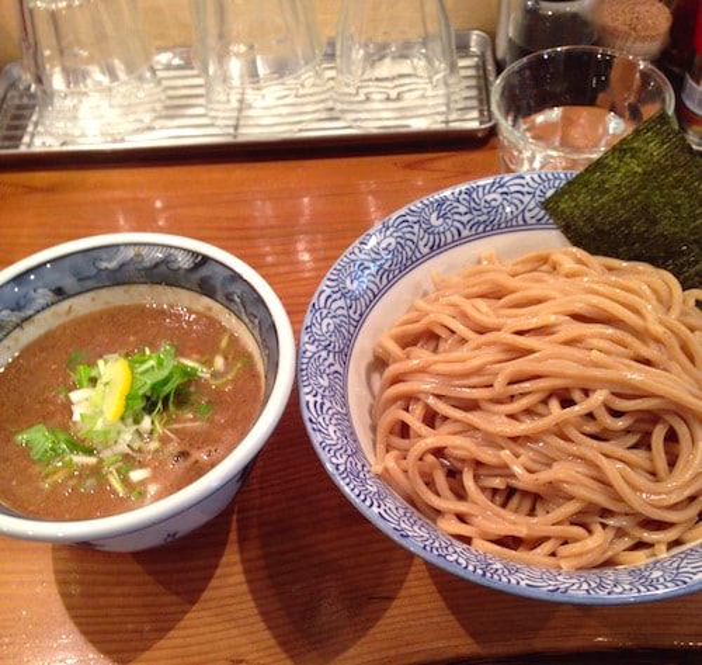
- approx. length of the garnish on broth (mm): 81
- approx. length of the lemon slice (mm): 24
- camera-nearest of the lemon slice and the drinking glass located at (573, 106): lemon slice
